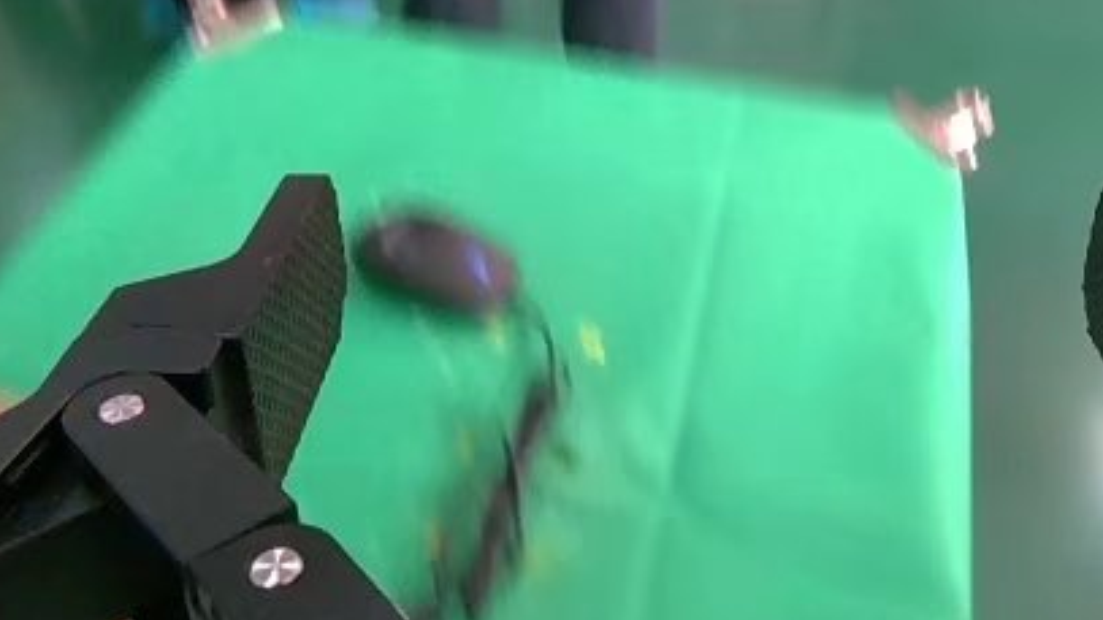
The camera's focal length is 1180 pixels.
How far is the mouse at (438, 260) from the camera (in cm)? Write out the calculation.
True span ≈ 9.5 cm
Endpoints: (368, 232), (516, 291)
Span in pixels = √((516 - 368)² + (291 - 232)²) = 159 px
Depth = focal length × true span / span in pixels = 1180 × 9.5 / 159 = 70.5 cm
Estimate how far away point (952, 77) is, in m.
2.097
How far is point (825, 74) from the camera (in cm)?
208.9
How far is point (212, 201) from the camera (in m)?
0.733
